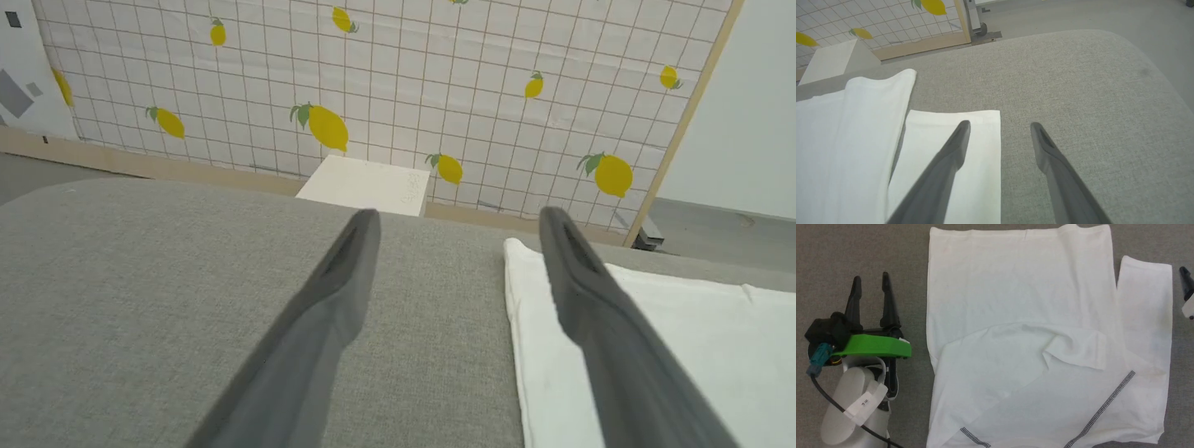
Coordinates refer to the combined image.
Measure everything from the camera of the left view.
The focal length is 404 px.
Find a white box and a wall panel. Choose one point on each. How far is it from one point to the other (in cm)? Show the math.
White box: at (367, 187), depth ≈ 78.7 cm
Wall panel: at (413, 34), depth ≈ 72.8 cm
Difference across the image ≈ 29.1 cm
Depth difference = 78.7 - 72.8 = 5.9 cm
Total distance = √(difference across the image² + depth difference²) = √(29.1² + 5.9²) = 29.7 cm
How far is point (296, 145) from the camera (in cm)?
86.8
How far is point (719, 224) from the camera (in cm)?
113.0
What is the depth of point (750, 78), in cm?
86.9
